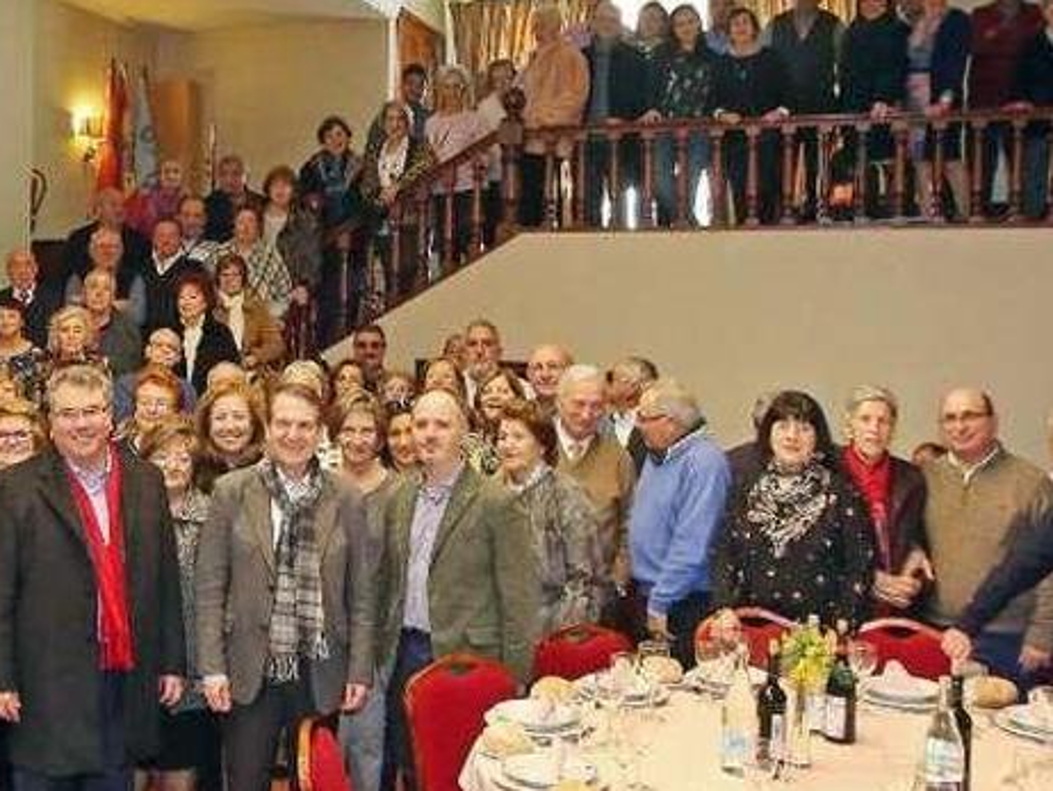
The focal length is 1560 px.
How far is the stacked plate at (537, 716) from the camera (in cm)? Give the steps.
Opposite edges: (489, 712), (586, 723)
Real span: about 23.6 cm
Span in the image = sqrt((586 - 489)^2 + (723 - 712)^2) = 98 px
Depth = focal length * real span / span in the image = 1560 * 23.6 / 98 = 375.7 cm
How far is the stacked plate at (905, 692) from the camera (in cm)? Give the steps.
Opposite edges: (861, 686), (938, 697)
Real span: about 20.2 cm
Span in the image = sqrt((938 - 861)^2 + (697 - 686)^2) = 78 px
Depth = focal length * real span / span in the image = 1560 * 20.2 / 78 = 404.0 cm
